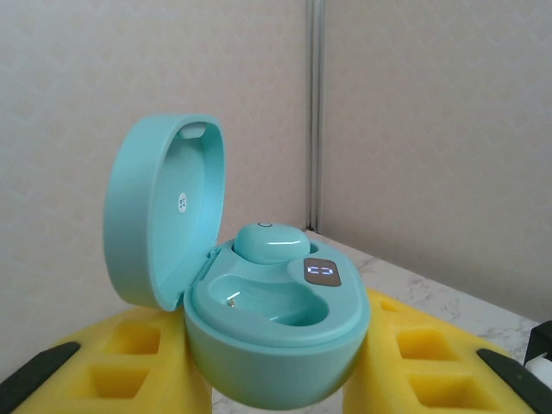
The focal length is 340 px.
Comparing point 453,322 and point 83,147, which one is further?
point 453,322

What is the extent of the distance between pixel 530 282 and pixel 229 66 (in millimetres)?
785

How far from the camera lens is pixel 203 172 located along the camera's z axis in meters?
0.099

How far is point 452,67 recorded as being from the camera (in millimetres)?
684

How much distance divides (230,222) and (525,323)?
2.168 ft

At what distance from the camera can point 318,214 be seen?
3.502 ft

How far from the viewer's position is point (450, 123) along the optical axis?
0.722 m

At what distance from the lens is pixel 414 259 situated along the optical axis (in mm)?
886

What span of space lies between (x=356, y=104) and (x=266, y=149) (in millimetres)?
257

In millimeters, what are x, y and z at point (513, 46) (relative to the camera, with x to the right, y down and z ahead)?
(435, -291, 605)

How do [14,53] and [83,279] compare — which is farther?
[83,279]

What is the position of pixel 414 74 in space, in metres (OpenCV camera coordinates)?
(0.310, -0.292, 0.740)

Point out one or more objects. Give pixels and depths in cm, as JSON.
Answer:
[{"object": "case", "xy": [276, 332], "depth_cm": 5.7}]

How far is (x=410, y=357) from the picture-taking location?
2.68 inches

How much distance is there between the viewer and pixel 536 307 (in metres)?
0.716

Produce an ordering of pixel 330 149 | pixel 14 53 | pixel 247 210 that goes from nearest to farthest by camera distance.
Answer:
pixel 14 53
pixel 247 210
pixel 330 149

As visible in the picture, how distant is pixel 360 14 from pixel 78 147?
26.32 inches

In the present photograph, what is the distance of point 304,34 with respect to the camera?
84.6 cm
